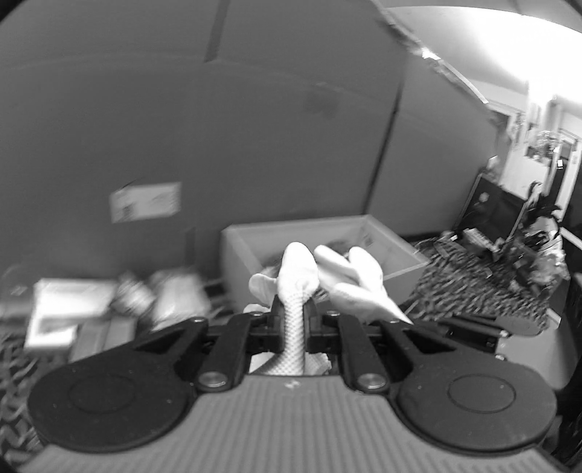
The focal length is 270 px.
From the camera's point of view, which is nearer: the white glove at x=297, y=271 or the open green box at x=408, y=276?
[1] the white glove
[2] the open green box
1
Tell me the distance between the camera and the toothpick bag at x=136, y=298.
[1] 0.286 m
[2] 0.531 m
1
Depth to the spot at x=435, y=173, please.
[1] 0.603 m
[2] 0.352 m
1
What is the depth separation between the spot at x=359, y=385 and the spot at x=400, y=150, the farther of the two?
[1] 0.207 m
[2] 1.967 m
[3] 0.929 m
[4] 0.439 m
4
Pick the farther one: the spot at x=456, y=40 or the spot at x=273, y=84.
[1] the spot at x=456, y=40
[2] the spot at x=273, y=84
1
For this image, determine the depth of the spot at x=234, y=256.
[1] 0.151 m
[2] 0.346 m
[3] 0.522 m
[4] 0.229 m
2
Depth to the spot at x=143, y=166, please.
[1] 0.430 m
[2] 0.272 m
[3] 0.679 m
2
